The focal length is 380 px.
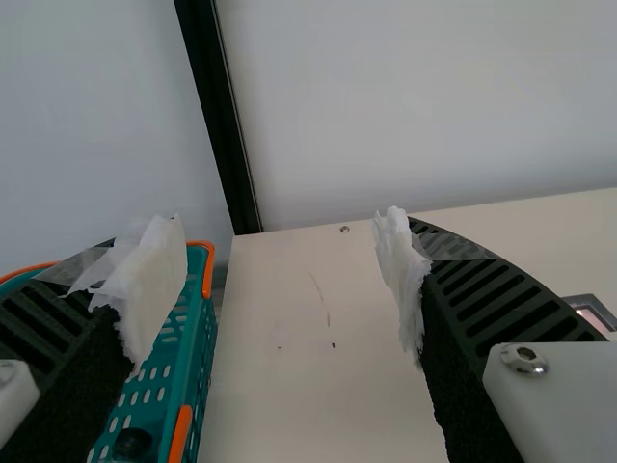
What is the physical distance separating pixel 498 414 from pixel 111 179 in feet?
2.018

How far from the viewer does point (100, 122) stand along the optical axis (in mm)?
522

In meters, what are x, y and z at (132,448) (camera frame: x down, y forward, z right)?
(0.192, 0.321, -0.152)

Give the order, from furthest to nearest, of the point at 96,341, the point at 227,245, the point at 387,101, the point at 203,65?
the point at 227,245
the point at 387,101
the point at 203,65
the point at 96,341

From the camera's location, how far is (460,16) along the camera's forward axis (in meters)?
0.475

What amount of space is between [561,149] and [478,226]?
204 millimetres

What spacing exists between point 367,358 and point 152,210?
0.414 meters

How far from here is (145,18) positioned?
1.493 feet

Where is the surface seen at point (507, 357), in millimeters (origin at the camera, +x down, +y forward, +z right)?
(23, 66, 35)

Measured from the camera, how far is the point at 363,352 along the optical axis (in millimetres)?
389

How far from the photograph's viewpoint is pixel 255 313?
448 mm

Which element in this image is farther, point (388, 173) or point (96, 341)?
point (388, 173)

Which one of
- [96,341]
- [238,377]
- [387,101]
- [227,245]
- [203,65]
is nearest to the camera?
[96,341]

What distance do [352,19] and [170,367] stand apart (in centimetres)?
46.8

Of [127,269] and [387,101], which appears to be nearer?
[127,269]

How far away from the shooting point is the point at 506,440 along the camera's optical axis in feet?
0.200

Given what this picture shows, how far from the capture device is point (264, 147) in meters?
0.559

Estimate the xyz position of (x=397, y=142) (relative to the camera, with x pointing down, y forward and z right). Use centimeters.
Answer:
(-12.5, 56.7, 13.4)

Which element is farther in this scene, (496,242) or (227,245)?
(227,245)

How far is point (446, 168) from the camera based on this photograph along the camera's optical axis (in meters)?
0.595

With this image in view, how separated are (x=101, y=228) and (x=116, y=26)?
0.314 meters

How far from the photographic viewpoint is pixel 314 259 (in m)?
0.514

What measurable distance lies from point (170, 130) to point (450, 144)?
417 mm
